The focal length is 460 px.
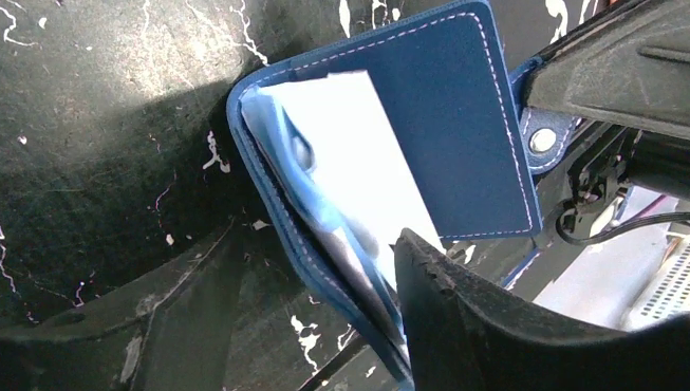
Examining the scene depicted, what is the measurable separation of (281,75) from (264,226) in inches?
2.33

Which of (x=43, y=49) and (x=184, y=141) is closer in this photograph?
(x=43, y=49)

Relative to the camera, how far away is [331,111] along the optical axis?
134 millimetres

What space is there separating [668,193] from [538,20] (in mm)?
234

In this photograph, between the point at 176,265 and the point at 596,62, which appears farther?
the point at 596,62

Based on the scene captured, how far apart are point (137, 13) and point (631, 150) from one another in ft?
1.338

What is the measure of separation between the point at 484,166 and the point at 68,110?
0.124m

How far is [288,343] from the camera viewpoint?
206mm

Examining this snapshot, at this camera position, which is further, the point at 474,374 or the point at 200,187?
the point at 200,187

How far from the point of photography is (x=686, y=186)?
1.220 feet

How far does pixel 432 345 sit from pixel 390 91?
0.254ft

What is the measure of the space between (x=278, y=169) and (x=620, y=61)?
0.112 m

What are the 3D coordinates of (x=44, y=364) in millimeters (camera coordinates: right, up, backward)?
(-31, -17, -46)

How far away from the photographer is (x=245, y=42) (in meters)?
0.141

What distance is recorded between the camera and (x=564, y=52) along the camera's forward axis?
0.147m

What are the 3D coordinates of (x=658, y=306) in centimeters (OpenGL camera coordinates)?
(44.6, -15.8, -67.1)

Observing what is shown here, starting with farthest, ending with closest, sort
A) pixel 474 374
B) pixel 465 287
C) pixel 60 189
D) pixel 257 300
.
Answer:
pixel 257 300 → pixel 60 189 → pixel 465 287 → pixel 474 374

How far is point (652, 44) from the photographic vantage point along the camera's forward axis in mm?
142

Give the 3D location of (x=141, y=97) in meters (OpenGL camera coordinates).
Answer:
(-0.058, 0.028, -0.125)

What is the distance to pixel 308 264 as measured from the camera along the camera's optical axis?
12.6 centimetres

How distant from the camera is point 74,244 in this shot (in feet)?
0.417

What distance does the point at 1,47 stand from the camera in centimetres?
10.0

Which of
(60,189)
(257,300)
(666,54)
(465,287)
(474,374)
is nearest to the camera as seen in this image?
(474,374)
